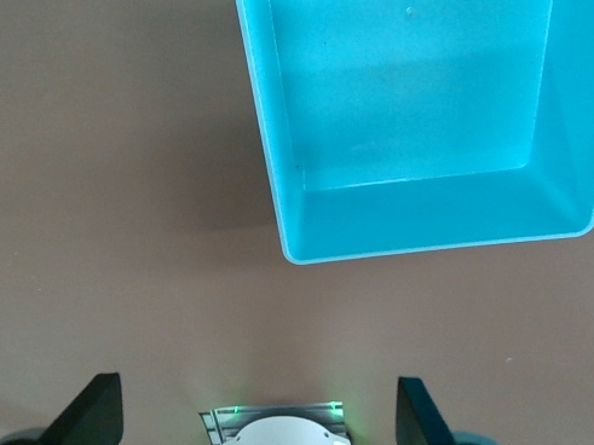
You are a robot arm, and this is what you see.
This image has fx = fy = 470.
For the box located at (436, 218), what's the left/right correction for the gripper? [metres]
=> Right by 0.13 metres
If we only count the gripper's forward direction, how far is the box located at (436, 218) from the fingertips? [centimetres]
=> 24 centimetres
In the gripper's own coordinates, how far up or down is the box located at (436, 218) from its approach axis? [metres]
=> Up by 0.03 metres
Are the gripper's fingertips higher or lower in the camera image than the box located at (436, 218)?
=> Lower
